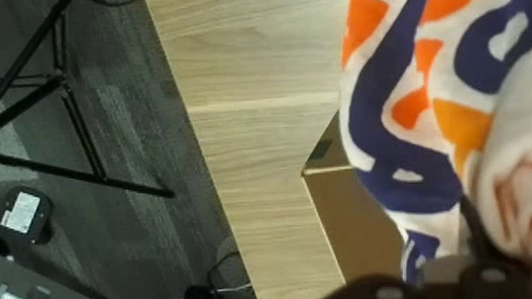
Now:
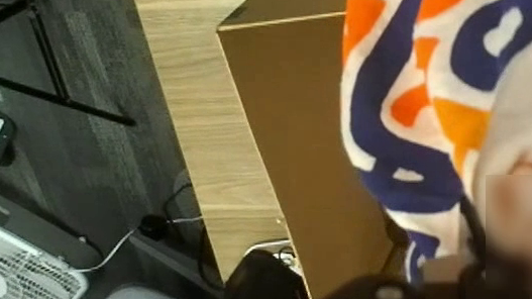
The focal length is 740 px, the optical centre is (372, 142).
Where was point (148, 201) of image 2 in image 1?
[191, 271]
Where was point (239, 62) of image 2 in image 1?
[326, 204]
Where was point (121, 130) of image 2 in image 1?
[160, 202]
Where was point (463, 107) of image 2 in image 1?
moved
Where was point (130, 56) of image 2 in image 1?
[166, 127]
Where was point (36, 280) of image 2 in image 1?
out of view
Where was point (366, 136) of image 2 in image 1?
moved
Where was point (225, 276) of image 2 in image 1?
out of view
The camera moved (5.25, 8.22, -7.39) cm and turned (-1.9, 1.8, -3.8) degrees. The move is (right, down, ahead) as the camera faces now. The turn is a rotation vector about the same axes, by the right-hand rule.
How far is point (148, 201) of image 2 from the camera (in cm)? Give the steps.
In image 1: (191, 271)
Lens distortion: small
Corrected for the turn = (191, 271) rotated by (1.9, -1.8, 3.8) degrees = (160, 234)
Shift in y = 234 - 201 = 33 px
Pixels from centre = 234 - 142 = 92 px
Depth = (focal length × move down - pixels from centre × move ahead) / shift = (740 × 8.22 - 92 × (-7.39)) / 33 = (6082.8 - (-679.88)) / 33 = 6762.68 / 33 = 204.9 cm
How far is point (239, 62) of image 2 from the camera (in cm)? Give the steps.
In image 1: (326, 204)
Lens distortion: small
Corrected for the turn = (326, 204) rotated by (1.9, -1.8, 3.8) degrees = (300, 176)
Shift in y = 176 - 62 = 114 px
Pixels from centre = 176 - 142 = 34 px
Depth = (focal length × move down - pixels from centre × move ahead) / shift = (740 × 8.22 - 34 × (-7.39)) / 114 = (6082.8 - (-251.26)) / 114 = 6334.06 / 114 = 55.6 cm
